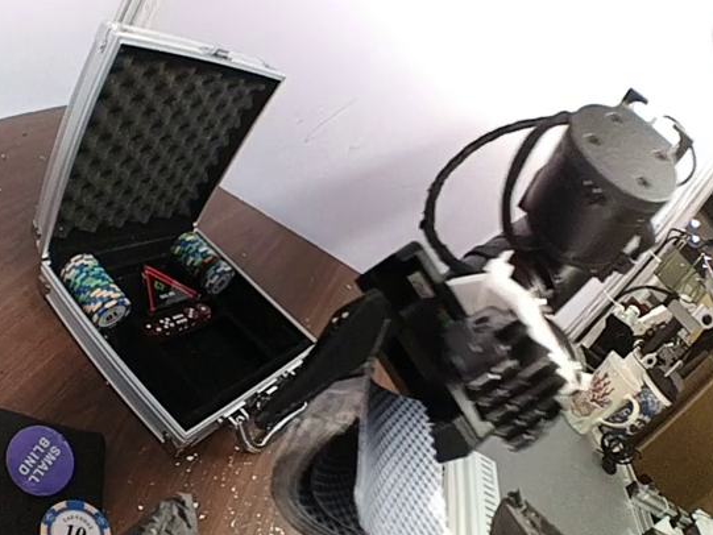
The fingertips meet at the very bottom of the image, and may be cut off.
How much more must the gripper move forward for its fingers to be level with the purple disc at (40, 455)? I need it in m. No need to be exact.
0.10
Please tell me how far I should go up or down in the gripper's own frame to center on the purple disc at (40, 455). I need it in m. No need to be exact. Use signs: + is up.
-0.10
